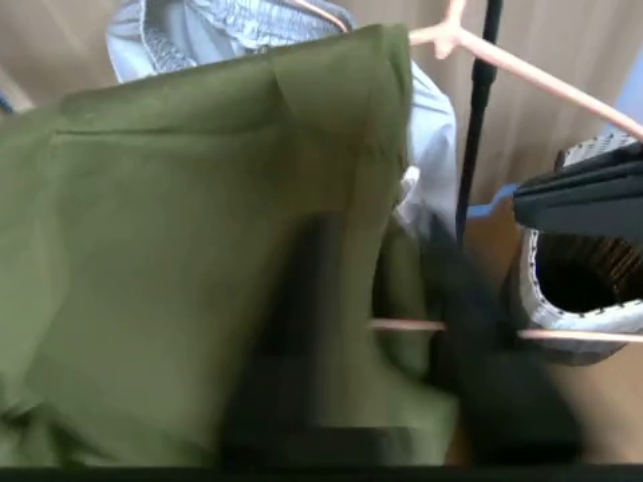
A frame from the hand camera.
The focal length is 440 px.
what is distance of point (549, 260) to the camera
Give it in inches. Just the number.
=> 46.8
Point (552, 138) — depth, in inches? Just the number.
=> 50.1
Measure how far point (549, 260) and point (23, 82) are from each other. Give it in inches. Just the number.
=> 48.0
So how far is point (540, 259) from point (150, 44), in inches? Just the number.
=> 43.6
